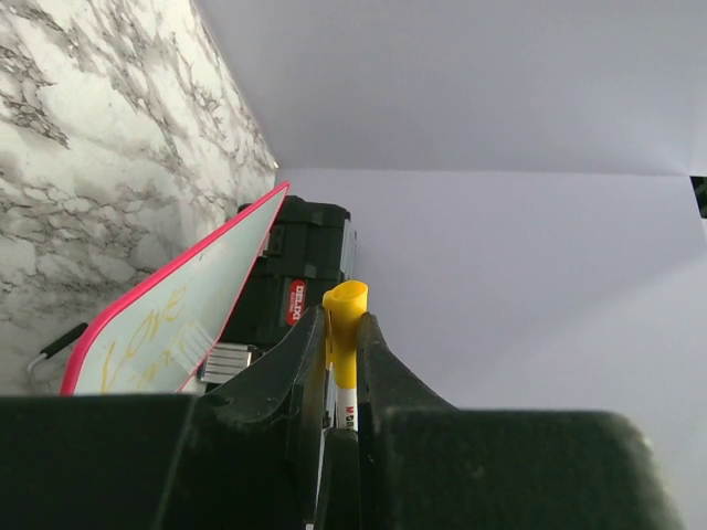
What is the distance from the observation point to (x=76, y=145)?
0.43m

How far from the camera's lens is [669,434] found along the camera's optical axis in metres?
0.78

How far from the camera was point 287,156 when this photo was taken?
1032 mm

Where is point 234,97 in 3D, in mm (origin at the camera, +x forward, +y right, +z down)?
(786, -222, -315)

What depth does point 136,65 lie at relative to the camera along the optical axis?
0.51m

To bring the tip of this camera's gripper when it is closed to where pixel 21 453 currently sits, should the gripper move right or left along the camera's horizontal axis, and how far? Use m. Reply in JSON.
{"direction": "left", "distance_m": 0.019}

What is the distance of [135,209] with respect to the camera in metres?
0.52

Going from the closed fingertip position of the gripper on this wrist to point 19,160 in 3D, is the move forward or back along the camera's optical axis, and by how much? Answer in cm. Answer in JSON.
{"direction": "forward", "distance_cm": 21.5}

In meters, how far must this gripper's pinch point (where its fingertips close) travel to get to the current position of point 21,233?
0.36

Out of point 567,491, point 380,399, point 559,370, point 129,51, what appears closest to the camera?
point 567,491

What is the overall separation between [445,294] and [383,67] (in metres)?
0.47

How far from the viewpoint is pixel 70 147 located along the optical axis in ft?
1.37

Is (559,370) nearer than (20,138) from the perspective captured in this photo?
No

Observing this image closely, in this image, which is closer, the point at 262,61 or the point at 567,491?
the point at 567,491

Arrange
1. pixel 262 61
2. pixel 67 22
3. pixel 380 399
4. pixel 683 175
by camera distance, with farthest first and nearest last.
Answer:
1. pixel 683 175
2. pixel 262 61
3. pixel 67 22
4. pixel 380 399

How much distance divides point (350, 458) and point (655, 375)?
0.87m

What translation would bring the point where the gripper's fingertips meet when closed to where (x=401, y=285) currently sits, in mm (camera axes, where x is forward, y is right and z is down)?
(802, 105, 14)

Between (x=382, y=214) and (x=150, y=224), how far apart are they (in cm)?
56.5

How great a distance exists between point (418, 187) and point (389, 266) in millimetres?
207

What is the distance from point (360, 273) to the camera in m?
0.97

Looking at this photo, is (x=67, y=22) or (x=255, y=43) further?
(x=255, y=43)

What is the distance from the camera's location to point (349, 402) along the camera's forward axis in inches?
6.36

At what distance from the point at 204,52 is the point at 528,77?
534mm

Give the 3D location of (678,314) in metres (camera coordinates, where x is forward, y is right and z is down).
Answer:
(0.846, 0.638, 0.087)

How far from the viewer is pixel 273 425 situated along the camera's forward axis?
0.06m

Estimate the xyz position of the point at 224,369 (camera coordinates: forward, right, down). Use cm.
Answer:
(69.7, -21.3, 16.0)

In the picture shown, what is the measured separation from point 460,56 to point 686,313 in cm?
66.4
